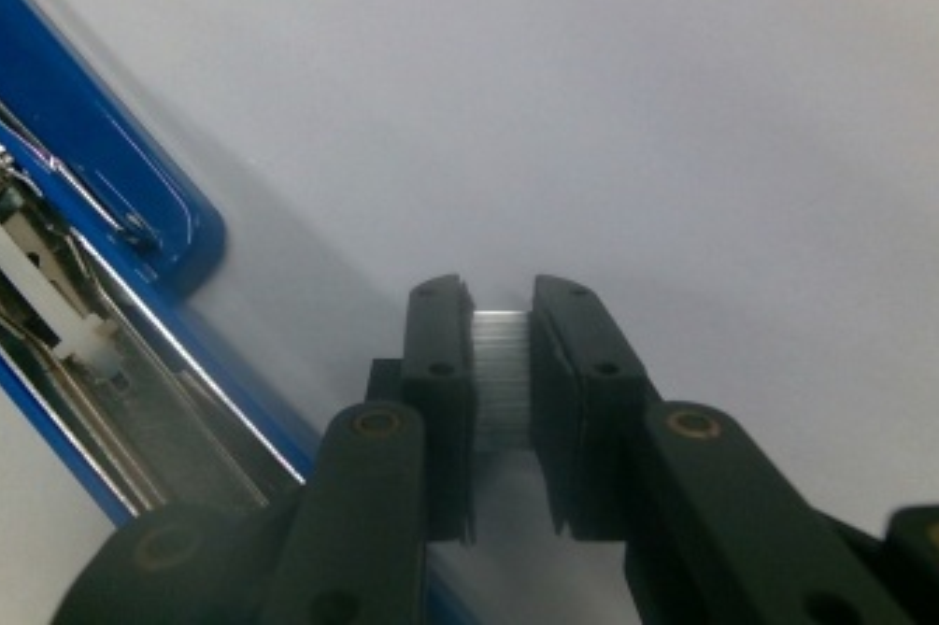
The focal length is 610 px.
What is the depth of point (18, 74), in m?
0.12
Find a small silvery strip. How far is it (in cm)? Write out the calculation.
Pixel: (500, 374)
Edges: (500, 311), (503, 449)
Size in the image = sqrt((503 - 500)^2 + (449 - 311)^2) = 138 px
Physical size: about 2.2 cm
Depth = focal length * physical size / size in the image = 610 * 2.2 / 138 = 9.7 cm
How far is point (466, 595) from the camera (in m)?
0.11
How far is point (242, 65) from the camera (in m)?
0.13
